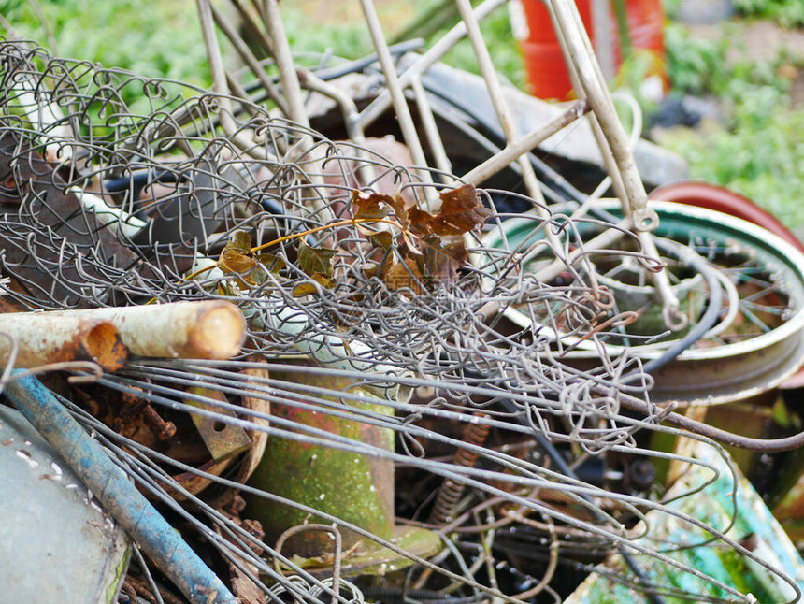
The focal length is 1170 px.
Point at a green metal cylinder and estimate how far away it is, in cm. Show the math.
Position in the image: (324, 472)
Opposite edges: (313, 556), (336, 377)
Span in the image = √((336 − 313)² + (556 − 377)²) = 180 px
Actual span ≈ 20.8 cm
Depth = focal length × actual span / span in the image = 1170 × 20.8 / 180 = 135.2 cm
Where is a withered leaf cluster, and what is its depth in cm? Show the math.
Position in the image: (384, 230)
Opposite edges: (223, 271), (485, 219)
Span in the image = √((485 − 223)² + (271 − 219)²) = 267 px
Actual span ≈ 26.1 cm
Depth = focal length × actual span / span in the image = 1170 × 26.1 / 267 = 114.4 cm
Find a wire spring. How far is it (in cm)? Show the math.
Position in the image: (462, 461)
Opposite edges: (437, 524), (483, 413)
Span in the image = √((483 − 437)² + (524 − 413)²) = 120 px
Actual span ≈ 15.3 cm
Depth = focal length × actual span / span in the image = 1170 × 15.3 / 120 = 149.2 cm
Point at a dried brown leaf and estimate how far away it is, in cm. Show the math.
Position in the image: (451, 214)
Opposite edges: (409, 227), (482, 205)
Span in the image = √((482 − 409)² + (227 − 205)²) = 76 px
Actual span ≈ 7.4 cm
Depth = focal length × actual span / span in the image = 1170 × 7.4 / 76 = 113.9 cm
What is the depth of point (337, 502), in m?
1.347
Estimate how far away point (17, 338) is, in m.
0.963
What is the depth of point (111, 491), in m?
1.032
